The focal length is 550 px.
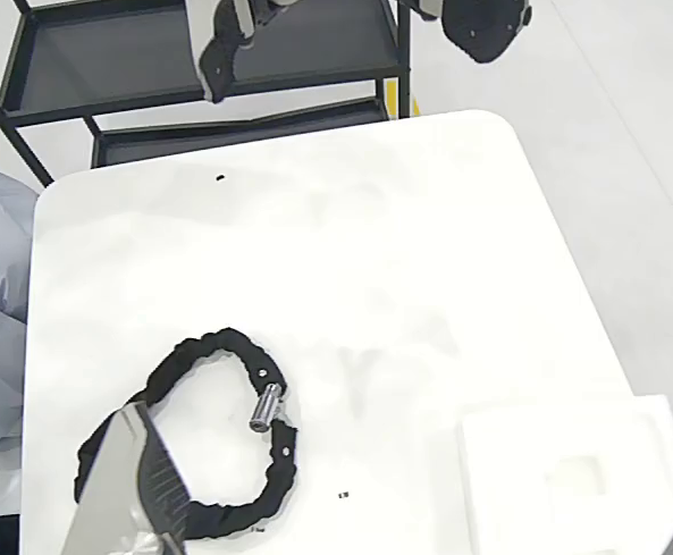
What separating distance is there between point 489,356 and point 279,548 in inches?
10.76

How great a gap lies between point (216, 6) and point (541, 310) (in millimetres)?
436

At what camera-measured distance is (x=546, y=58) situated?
167.3 centimetres

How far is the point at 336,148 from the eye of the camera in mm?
725

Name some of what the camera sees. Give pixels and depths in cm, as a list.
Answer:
- black shelf rack (112,45): 114.0 cm

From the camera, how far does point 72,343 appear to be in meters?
0.61

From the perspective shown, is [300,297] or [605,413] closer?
[605,413]

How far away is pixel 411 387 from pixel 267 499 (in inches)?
6.79

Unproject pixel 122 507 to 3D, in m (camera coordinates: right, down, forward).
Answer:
(-0.040, 0.042, 0.102)

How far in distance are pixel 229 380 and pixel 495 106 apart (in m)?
1.30

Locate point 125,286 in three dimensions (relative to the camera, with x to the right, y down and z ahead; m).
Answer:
(-0.225, 0.013, 0.642)

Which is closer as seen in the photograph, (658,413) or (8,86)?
(658,413)

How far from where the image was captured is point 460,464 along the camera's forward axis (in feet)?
1.59

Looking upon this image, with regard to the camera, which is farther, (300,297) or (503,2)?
(300,297)

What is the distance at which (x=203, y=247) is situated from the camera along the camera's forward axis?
66.1 cm

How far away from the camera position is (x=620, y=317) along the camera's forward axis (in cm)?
118.0

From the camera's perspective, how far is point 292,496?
49.0cm

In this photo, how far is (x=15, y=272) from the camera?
82.3 cm
